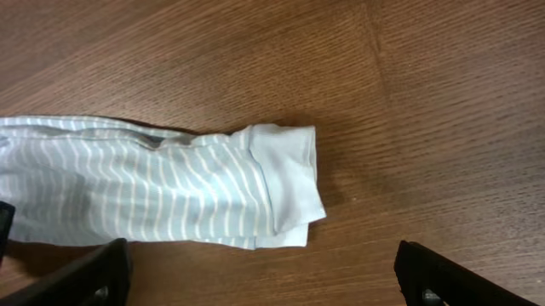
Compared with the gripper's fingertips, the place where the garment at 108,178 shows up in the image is higher.
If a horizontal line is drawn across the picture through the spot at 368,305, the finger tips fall above it.
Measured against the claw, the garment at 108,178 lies left.
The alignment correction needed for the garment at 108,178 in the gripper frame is 0.13m left and 0.04m down.
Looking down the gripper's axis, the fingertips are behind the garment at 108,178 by 0.11m.
